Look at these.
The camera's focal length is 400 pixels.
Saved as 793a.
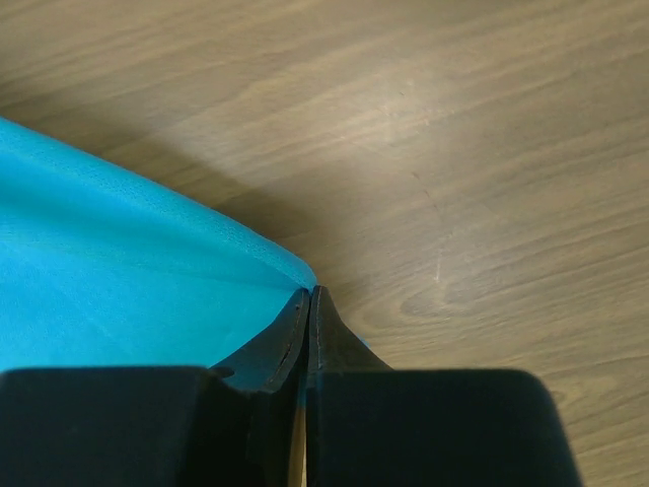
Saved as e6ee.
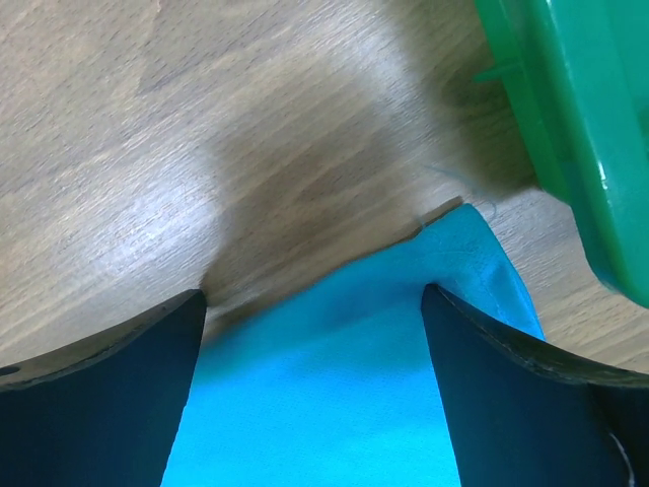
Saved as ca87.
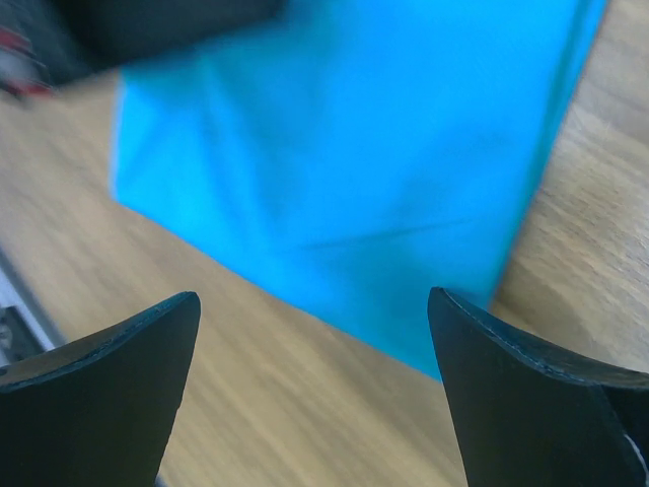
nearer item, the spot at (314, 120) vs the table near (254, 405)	the spot at (314, 120)
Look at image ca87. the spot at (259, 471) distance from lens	26.1 cm
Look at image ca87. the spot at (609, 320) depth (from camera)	13.8 cm
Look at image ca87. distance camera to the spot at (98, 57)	11.2 cm
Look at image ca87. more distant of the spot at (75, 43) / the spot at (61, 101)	the spot at (61, 101)
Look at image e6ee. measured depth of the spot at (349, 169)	13.8 cm
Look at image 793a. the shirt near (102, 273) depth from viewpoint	20.0 cm
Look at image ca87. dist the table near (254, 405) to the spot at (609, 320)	19.8 cm
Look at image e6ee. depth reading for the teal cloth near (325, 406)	16.3 cm
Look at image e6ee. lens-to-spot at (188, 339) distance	13.2 cm
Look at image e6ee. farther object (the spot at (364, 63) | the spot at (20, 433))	the spot at (364, 63)
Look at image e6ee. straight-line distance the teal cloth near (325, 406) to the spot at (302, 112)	11.4 cm
